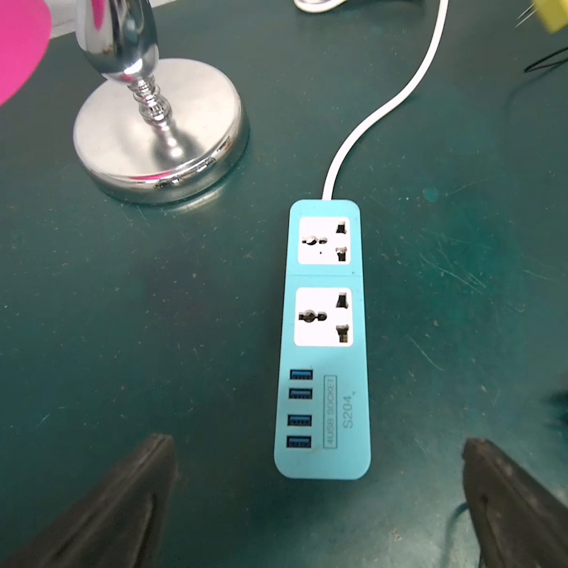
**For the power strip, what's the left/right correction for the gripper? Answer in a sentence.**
It's 0.1 in right.

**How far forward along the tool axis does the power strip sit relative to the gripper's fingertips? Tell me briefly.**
About 3.3 in.

